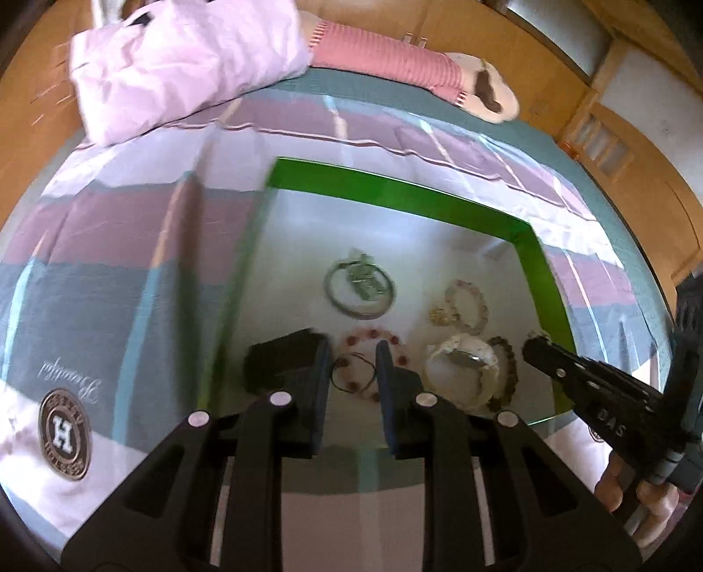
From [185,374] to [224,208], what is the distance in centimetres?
17.2

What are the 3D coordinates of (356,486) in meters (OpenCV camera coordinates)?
(0.004, 0.145, 0.150)

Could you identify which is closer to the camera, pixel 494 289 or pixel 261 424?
pixel 261 424

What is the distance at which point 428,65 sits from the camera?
64.8 cm

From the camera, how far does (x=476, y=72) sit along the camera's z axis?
0.648 metres

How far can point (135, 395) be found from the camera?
14.0cm

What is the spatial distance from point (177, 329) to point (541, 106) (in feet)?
5.453

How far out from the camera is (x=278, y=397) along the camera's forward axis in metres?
0.077

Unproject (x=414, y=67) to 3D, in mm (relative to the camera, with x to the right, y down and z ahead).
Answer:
(201, -680, 651)

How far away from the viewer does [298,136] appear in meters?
0.361

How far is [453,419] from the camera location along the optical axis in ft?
0.222

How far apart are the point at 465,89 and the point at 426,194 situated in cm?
78.0

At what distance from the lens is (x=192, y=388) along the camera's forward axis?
155mm

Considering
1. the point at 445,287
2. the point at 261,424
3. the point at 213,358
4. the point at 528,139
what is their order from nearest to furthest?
the point at 261,424 < the point at 213,358 < the point at 445,287 < the point at 528,139

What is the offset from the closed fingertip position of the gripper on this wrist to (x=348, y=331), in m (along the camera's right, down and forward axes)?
(-0.002, 0.006, 0.083)

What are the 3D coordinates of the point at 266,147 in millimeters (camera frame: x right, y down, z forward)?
(-117, -184, 329)

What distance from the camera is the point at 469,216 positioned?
251mm

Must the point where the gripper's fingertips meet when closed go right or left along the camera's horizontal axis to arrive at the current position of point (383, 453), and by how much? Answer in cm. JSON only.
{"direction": "right", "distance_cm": 2.4}

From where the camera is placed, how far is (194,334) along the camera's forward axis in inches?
7.09

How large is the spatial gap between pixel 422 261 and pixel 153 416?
0.282 meters

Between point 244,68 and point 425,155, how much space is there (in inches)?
14.88

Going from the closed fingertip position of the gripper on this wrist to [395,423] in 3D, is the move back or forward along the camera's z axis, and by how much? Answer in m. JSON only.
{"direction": "back", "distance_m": 0.057}

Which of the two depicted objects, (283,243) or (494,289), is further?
(494,289)

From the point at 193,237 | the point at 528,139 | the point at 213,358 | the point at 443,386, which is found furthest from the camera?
the point at 528,139

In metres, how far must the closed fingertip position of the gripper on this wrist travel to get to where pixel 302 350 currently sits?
0.026

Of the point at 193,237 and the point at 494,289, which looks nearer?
the point at 193,237

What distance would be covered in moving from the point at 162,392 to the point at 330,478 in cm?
13.5
